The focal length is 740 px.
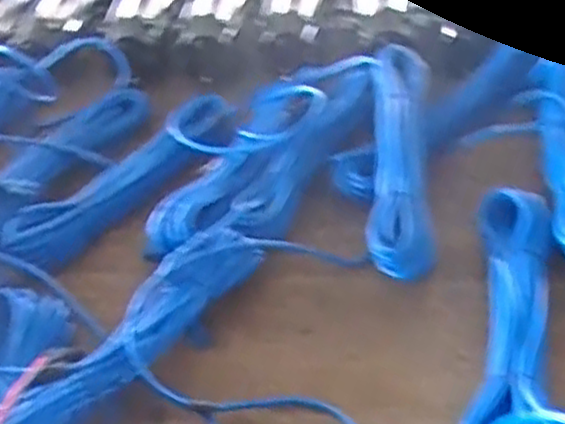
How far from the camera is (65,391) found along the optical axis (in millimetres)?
661

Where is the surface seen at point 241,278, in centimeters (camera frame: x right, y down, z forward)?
(-4.4, 7.2, 80.1)

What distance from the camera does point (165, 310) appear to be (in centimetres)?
73.6

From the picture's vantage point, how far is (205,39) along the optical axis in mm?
1072

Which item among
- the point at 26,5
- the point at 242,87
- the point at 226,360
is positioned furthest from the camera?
the point at 26,5

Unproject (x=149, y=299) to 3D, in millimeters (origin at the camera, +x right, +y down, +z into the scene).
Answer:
(-132, 87, 736)

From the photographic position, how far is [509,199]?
2.691 feet

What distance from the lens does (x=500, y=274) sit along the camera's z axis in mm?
751

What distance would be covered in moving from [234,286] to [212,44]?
429 mm

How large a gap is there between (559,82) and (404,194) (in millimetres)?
286

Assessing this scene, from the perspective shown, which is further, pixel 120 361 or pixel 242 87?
pixel 242 87

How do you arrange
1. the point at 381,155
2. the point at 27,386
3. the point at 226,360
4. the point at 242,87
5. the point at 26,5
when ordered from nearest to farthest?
1. the point at 27,386
2. the point at 226,360
3. the point at 381,155
4. the point at 242,87
5. the point at 26,5

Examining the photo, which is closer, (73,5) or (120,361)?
(120,361)

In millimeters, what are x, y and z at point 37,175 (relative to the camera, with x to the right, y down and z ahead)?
(-314, -47, 950)

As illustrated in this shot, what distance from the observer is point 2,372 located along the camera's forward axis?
0.736 metres

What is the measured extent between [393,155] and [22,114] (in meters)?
0.553

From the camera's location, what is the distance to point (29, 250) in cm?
84.5

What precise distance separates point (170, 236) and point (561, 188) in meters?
0.440

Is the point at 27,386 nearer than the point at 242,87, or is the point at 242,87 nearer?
the point at 27,386

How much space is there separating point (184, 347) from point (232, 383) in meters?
0.059

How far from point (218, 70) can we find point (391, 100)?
0.292 metres

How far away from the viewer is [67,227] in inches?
34.30

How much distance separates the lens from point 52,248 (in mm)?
858
